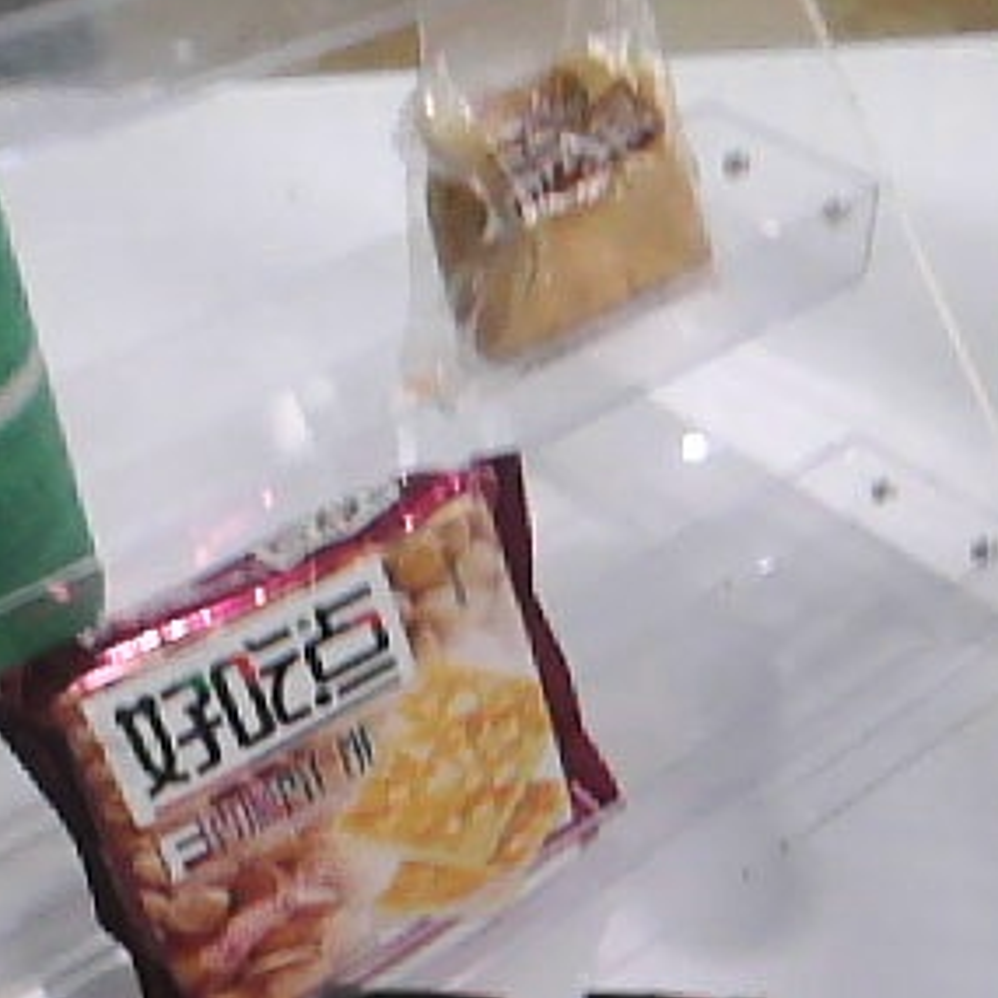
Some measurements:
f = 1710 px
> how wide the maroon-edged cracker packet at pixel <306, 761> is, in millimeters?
Approximately 135 mm.
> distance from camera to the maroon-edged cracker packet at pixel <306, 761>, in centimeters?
Approximately 41 cm.
